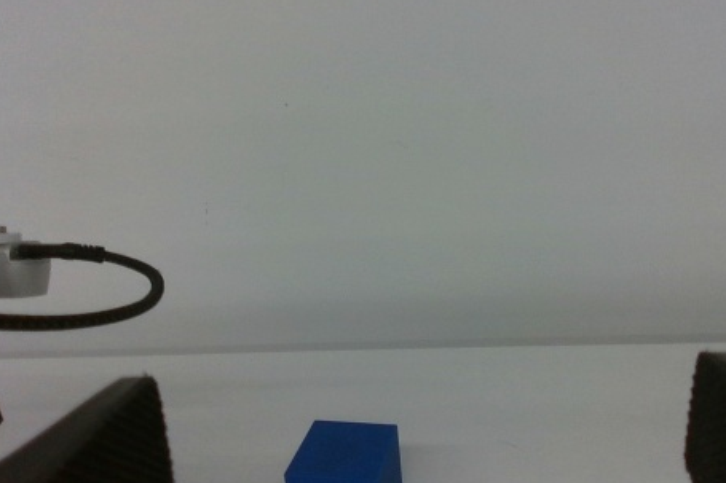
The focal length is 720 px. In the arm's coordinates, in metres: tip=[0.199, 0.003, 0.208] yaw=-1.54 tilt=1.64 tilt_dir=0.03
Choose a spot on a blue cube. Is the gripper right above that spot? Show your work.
Blue cube: pixel (345, 474)
Spot straight below the gripper: below the image
Error right in the image ≈ -0.043 m
Error up in the image ≈ 0.224 m
Image right, in the arm's axes = (cos(yaw), sin(yaw)) = (cos(-1.54), sin(-1.54)) = (0.031, -1.000)
Image up, in the arm's axes = (-sin(yaw), cos(yaw)) = (1.000, 0.031)
Move = error right × image right + error up × image up = -0.043 × (0.031, -1.000) + 0.224 × (1.000, 0.031) = (0.223, 0.050) m
Goal = tip + move = (0.199, 0.003) + (0.223, 0.050) = (0.422, 0.053) m
Distance to move = √(0.223² + 0.050²) = 0.229 m
Lined up (within 0.02 m)? 0.229 ≥ 0.02, so no
